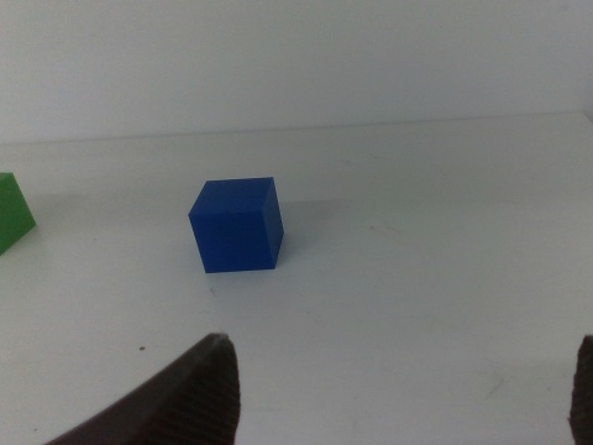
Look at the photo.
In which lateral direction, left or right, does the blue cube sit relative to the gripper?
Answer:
left
